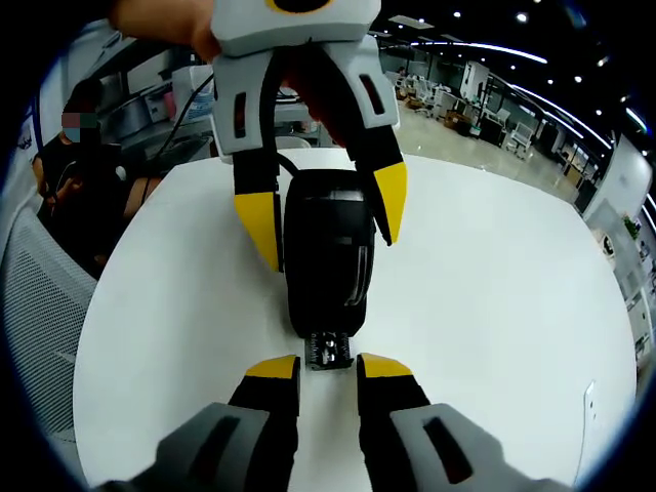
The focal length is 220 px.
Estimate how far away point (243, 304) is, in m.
0.149
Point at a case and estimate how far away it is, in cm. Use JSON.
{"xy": [328, 256], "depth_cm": 9.9}
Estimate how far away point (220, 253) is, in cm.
17.8
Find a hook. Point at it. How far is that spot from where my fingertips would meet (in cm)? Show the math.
Where the fingertips would meet: at (339, 351), depth ≈ 12.5 cm
Hook: at (328, 350), depth ≈ 11.8 cm
Forward = object depth - fingertip depth = 11.8 - 12.5 = -0.7 cm
Right of the fingertips ≈ -0.6 cm
Down from the fingertips ≈ -0.5 cm
Distance = √(forward² + right² + down²) = √((-0.7)² + (-0.6)² + (-0.5)²) = 1.0 cm
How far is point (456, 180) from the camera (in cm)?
29.9
